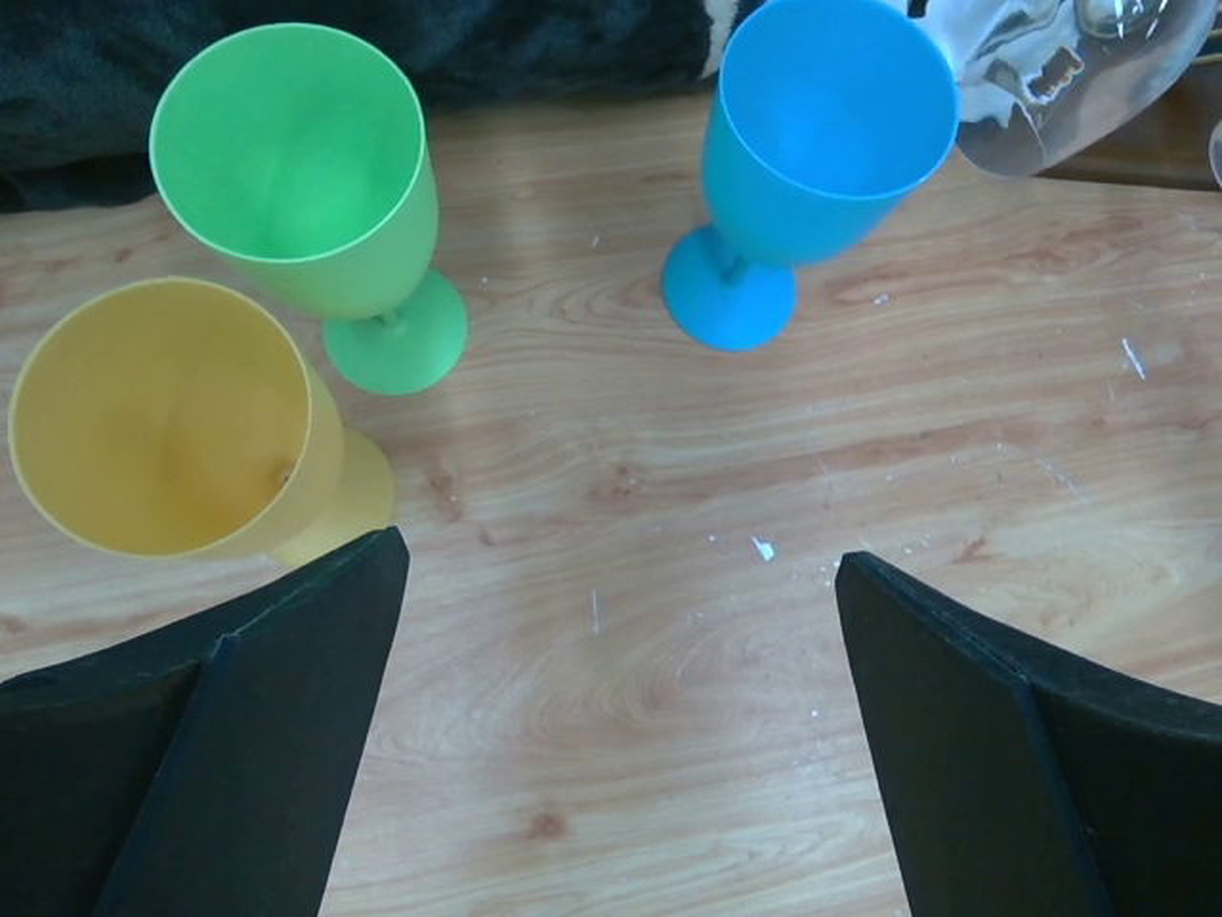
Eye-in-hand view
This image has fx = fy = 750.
The green cup is roughly 7.8 cm across.
From where the picture was taken, the blue goblet is about 31.0 cm away.
The camera sees the green cup at a depth of 28.3 cm.
